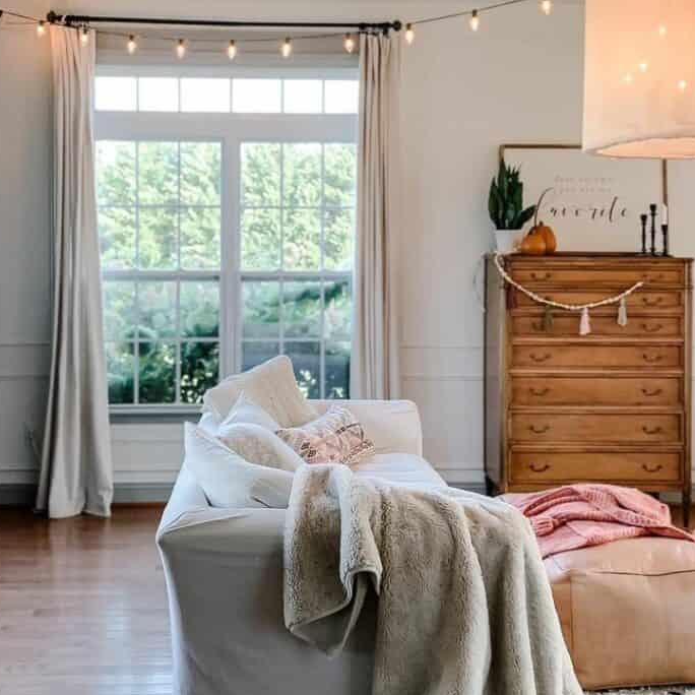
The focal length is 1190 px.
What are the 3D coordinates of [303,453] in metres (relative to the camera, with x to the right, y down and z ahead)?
(-0.17, 0.41, 4.60)

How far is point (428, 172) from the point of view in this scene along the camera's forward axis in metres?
6.48

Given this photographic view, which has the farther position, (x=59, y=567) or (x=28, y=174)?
(x=28, y=174)

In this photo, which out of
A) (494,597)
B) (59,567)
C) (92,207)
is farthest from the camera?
(92,207)

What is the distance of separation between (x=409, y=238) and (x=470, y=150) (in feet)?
1.90

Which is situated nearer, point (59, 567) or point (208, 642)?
point (208, 642)

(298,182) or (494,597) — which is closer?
(494,597)

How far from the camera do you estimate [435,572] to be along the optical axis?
2968 mm

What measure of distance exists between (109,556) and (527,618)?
282 centimetres

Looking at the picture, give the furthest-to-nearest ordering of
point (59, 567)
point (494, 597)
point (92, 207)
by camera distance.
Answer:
point (92, 207) > point (59, 567) > point (494, 597)

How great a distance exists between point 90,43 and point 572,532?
3.75 meters

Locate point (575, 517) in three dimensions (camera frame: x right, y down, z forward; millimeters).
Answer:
(773, 578, 4070)

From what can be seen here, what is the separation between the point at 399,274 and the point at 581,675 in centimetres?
319

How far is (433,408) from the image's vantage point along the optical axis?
6.55m

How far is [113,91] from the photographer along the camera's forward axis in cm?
640

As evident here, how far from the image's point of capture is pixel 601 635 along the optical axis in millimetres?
3634

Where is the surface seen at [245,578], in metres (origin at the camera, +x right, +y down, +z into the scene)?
(-0.26, 0.59, 3.04)

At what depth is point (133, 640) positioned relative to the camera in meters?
4.17

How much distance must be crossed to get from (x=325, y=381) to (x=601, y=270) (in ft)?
5.32

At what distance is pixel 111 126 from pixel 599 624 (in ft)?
13.1

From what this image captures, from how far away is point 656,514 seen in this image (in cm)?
411

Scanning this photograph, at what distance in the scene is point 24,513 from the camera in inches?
243

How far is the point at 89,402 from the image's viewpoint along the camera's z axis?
6177 millimetres
